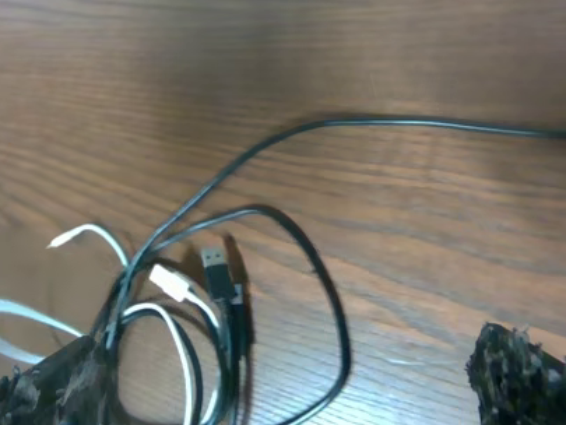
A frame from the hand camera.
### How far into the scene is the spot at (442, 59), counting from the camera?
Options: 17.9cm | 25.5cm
25.5cm

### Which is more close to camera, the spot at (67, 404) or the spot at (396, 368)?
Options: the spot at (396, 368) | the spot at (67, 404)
the spot at (67, 404)

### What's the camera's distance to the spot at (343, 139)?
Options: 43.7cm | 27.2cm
27.2cm

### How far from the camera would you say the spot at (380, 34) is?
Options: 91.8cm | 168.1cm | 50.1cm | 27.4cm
27.4cm

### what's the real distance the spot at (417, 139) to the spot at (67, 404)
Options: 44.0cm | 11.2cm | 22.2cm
22.2cm

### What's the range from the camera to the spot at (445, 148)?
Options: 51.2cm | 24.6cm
24.6cm

